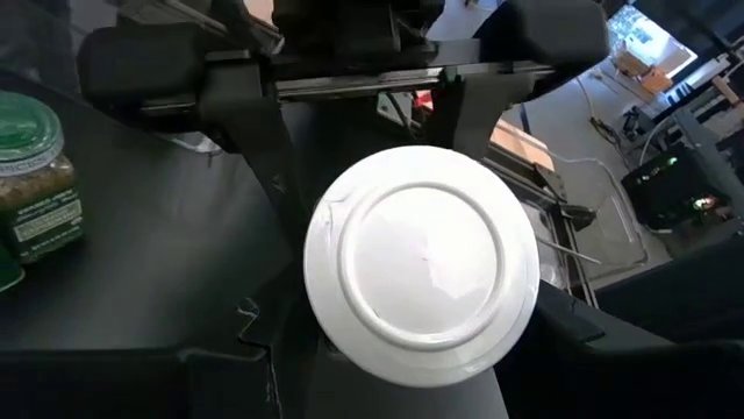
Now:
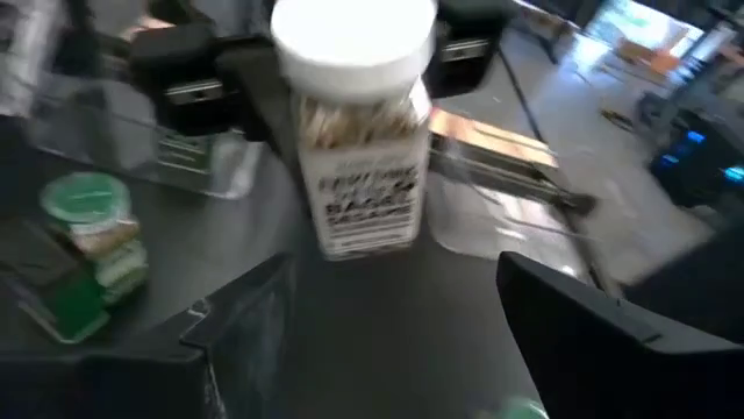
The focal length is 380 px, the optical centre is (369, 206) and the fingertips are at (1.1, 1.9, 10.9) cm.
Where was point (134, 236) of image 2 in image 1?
[67, 187]
